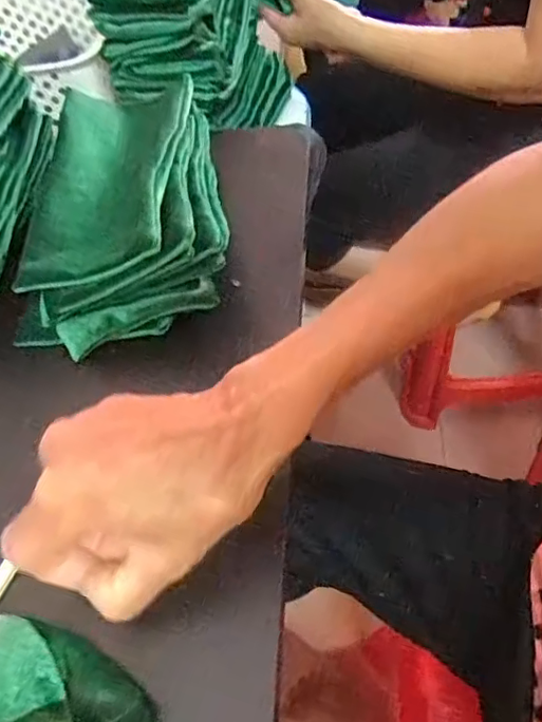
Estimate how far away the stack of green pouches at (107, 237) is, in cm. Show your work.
Opposite edges: (77, 90), (77, 362)
Physical span: about 17.8 cm
Span in pixels = 362 - 90 = 272 px
Focal length: about 600 px
Distance from the camera = focal length * physical span / span in pixels = 600 * 17.8 / 272 = 39.3 cm
